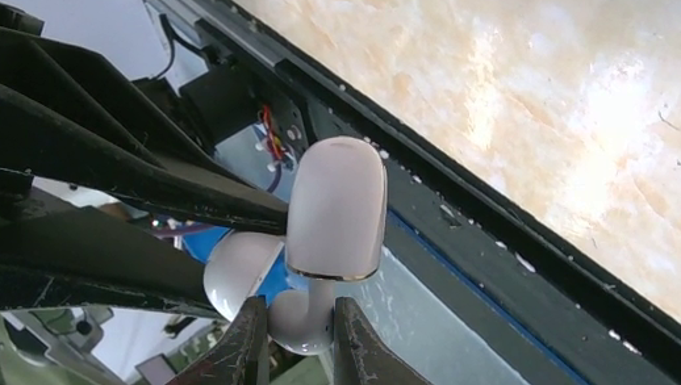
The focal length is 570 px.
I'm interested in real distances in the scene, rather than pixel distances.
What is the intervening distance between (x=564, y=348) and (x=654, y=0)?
220mm

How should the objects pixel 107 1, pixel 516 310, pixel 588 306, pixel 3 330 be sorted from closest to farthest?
pixel 588 306
pixel 516 310
pixel 107 1
pixel 3 330

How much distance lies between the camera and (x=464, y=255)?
1.242 ft

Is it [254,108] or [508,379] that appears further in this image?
[254,108]

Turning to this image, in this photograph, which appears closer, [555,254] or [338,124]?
[555,254]

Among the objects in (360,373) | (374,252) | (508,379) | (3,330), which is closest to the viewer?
(360,373)

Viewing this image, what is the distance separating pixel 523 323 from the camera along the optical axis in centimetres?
35.9

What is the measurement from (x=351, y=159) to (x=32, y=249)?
0.077 metres

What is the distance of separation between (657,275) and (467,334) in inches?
8.48

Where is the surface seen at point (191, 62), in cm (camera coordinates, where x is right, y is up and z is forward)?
(-18.6, 16.2, 71.2)

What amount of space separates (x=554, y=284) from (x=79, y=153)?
263 mm

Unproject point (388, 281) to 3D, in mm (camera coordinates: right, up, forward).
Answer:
(44, -84, 529)

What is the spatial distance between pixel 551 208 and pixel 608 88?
8.0 cm

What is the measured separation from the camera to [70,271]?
127mm

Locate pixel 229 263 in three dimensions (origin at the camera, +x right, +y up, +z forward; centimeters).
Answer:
(-2.7, -1.7, 13.5)

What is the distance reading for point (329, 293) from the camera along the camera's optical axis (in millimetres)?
134

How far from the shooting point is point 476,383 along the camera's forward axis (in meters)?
0.480

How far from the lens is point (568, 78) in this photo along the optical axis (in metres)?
0.224

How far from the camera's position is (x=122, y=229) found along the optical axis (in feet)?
0.534

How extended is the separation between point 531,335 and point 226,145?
0.543 meters

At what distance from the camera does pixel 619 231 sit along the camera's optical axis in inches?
9.64

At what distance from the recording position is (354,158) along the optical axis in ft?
0.437

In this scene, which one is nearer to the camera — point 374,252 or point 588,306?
point 374,252
